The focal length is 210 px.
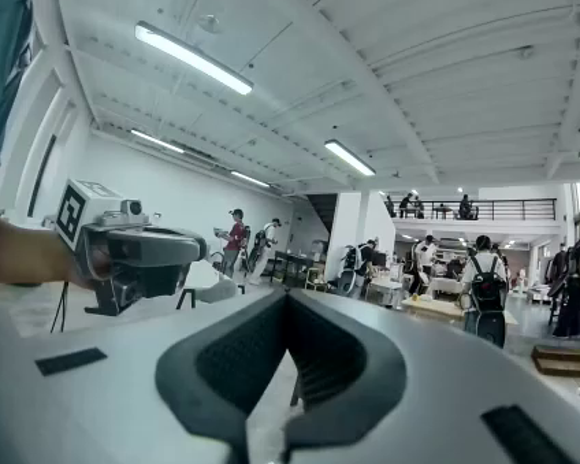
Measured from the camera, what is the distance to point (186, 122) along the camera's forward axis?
3.192 m

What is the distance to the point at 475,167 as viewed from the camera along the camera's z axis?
2.627 m

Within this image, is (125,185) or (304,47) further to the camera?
(125,185)

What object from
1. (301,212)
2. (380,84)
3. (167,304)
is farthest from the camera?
(301,212)

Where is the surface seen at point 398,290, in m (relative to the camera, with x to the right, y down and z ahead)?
(2.054, 1.179, 3.715)

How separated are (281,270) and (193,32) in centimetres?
542.0

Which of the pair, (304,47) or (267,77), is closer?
(304,47)

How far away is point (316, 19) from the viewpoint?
97.9cm

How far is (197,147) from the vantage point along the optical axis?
393.3 cm

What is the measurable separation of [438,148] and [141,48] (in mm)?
4038

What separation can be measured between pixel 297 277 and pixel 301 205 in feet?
7.221

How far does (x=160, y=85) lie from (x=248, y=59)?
4.418 ft

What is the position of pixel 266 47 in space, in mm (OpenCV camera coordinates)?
(-222, -1613, 1371)

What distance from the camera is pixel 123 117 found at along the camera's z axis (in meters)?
2.958

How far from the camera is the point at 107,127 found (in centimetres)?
352.6

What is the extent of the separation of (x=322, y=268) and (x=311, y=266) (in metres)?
0.297

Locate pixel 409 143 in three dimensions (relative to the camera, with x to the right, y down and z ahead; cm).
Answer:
(150.2, -105.8, 218.5)

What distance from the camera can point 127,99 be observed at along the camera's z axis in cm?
254.0

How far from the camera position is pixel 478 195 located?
18.343ft

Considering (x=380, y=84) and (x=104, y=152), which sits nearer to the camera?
(x=380, y=84)

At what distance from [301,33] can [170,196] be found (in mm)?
4807

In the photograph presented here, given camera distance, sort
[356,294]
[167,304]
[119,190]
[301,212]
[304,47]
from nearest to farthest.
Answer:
[304,47], [167,304], [356,294], [119,190], [301,212]

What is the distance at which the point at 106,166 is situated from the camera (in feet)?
12.479
